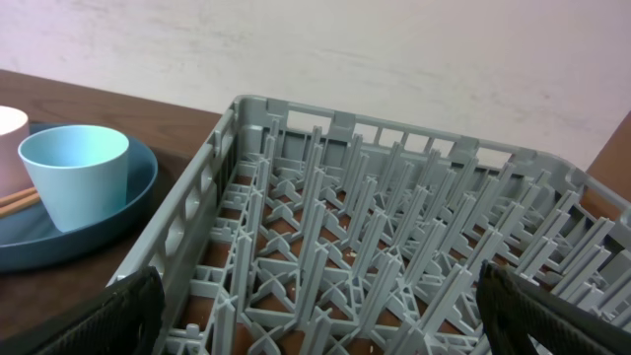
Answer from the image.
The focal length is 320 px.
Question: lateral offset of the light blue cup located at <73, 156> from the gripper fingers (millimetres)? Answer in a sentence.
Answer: In the left-right direction, the light blue cup located at <73, 156> is displaced from the claw by 220 millimetres to the left.

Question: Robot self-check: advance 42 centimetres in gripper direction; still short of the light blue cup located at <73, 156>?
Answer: no

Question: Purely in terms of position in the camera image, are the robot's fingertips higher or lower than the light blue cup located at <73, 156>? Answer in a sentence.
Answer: The robot's fingertips are lower in the camera image.

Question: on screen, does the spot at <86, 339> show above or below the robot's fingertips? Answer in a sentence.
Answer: The spot at <86, 339> appears below the robot's fingertips in the photo.

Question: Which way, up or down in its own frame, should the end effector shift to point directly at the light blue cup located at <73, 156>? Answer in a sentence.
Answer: In the gripper frame, pointing straight at the light blue cup located at <73, 156> requires the gripper to move down.

